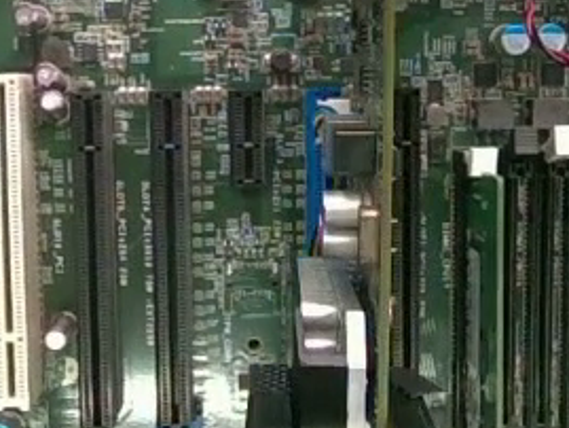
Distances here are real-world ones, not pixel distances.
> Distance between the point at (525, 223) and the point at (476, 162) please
~31 mm.
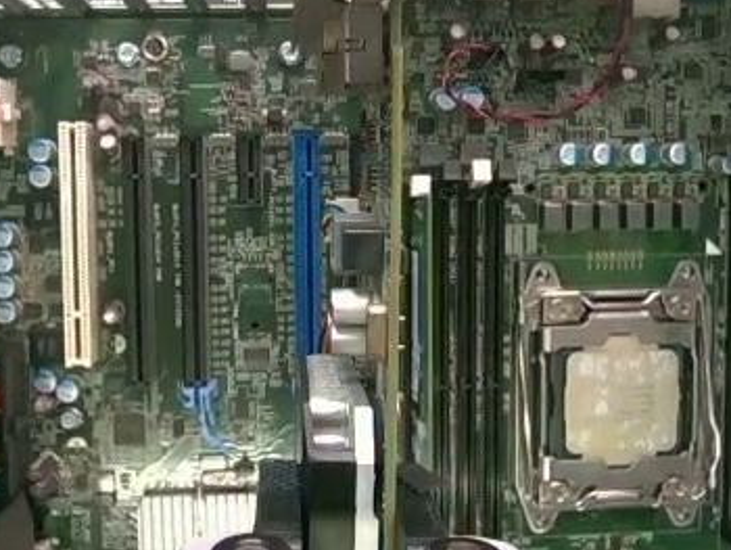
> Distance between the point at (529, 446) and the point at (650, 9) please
~162 mm.
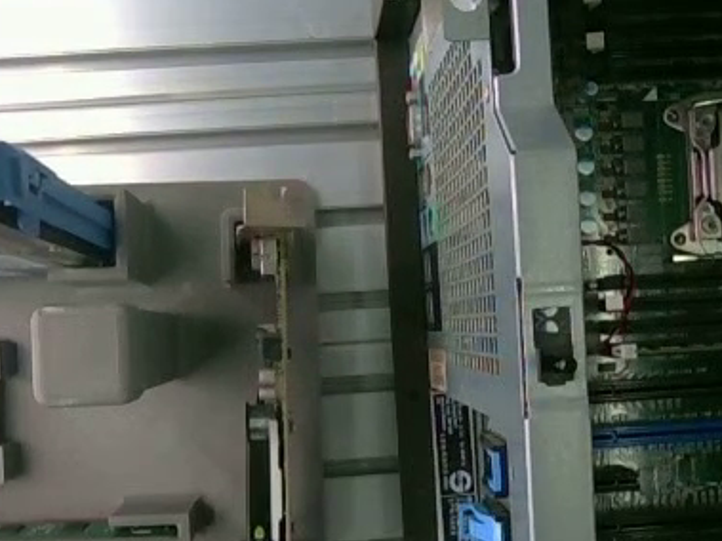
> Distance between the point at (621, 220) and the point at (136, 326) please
~228 mm.
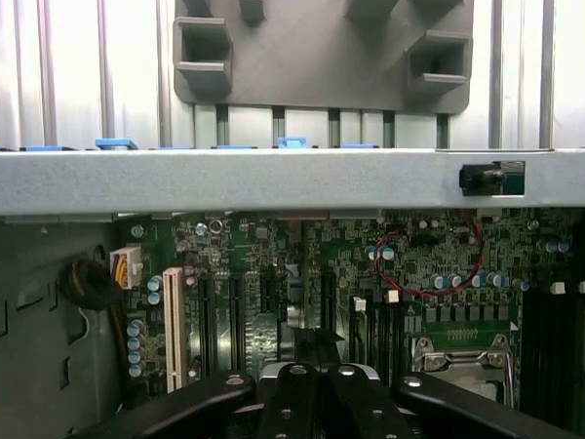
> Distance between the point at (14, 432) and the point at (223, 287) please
~128 mm.
